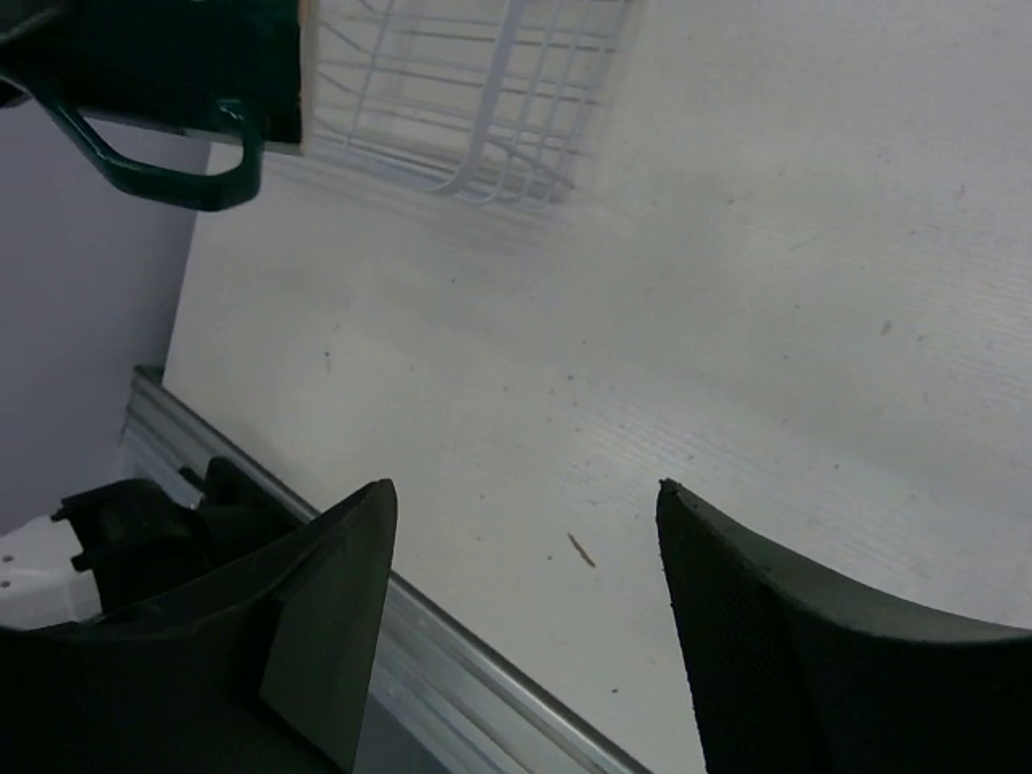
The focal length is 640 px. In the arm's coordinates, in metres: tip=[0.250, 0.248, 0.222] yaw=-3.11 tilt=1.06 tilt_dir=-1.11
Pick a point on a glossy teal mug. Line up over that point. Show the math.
Glossy teal mug: pixel (210, 68)
Going straight down, the gripper lands at: (768, 447)
Offset right in the image: about -0.111 m
Offset up in the image: about 0.127 m
Image right, in the arm's axes = (cos(yaw), sin(yaw)) = (cos(-3.11), sin(-3.11)) = (-1.000, -0.032)
Image up, in the arm's axes = (-sin(yaw), cos(yaw)) = (0.032, -1.000)
Move = offset right * image right + offset up * image up = -0.111 * (-1.000, -0.032) + 0.127 * (0.032, -1.000) = (0.115, -0.123) m
Goal = tip + move = (0.250, 0.248) + (0.115, -0.123) = (0.365, 0.125) m
Distance to move = sqrt(0.115^2 + (-0.123)^2) = 0.168 m
Already lined up (within 0.02 m)? 0.168 >= 0.02, so no
